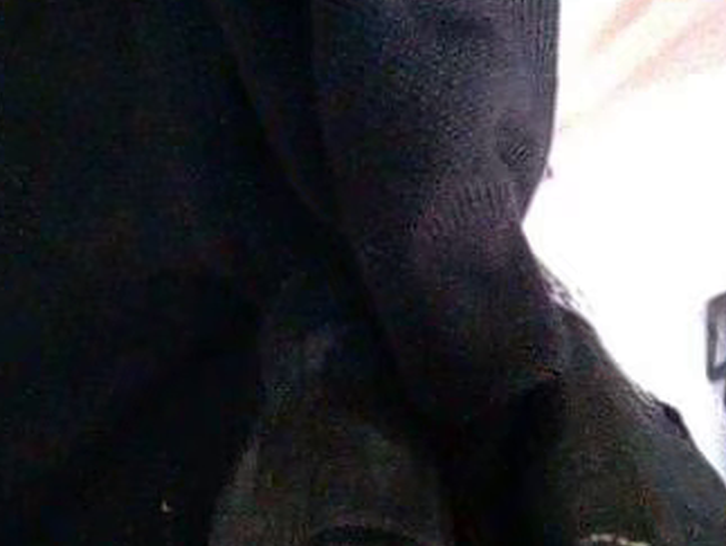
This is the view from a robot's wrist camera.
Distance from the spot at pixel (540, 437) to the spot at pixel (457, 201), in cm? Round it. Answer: 2
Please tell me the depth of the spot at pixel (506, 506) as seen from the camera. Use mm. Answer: 64
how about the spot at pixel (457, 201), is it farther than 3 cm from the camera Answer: yes
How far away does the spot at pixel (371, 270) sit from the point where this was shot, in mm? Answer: 66
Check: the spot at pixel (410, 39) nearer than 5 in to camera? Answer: yes
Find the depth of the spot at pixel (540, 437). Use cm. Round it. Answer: 6
